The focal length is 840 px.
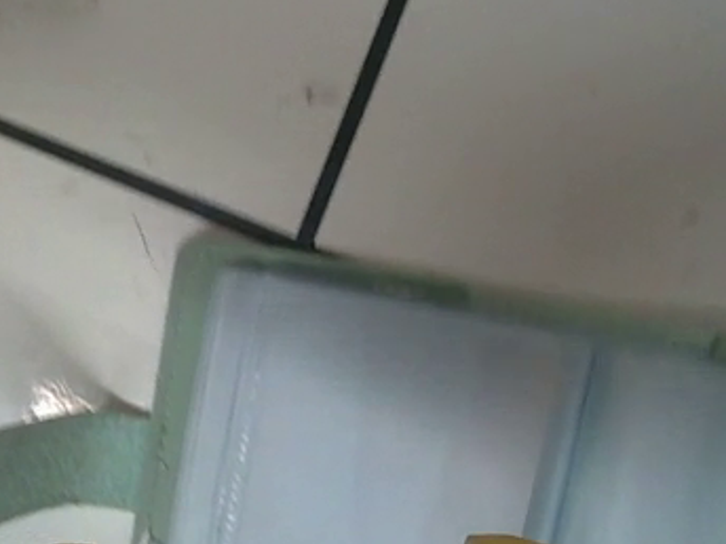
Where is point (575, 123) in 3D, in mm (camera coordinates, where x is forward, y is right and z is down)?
(159, 38, -27)

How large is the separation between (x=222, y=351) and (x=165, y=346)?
0.49 inches

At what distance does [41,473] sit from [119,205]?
2.25 inches

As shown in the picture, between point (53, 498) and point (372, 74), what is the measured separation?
108mm

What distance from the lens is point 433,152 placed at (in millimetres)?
162

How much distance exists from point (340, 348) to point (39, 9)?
95mm

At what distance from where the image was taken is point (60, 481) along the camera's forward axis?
0.167 meters

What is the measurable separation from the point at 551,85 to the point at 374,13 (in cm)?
3.6

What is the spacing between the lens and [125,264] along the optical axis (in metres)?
0.171

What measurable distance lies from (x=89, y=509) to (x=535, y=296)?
0.105 meters

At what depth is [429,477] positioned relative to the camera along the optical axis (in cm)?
16.1

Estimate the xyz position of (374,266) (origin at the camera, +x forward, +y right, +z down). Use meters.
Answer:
(0.165, 0.002, -0.001)

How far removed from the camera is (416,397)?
16.3 cm

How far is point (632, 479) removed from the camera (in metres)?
0.156

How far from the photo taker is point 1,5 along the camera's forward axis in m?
0.170

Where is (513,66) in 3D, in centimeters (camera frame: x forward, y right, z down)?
(15.9, 2.7, -3.8)

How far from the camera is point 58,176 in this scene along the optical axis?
17.1 centimetres

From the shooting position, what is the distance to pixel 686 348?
158 millimetres
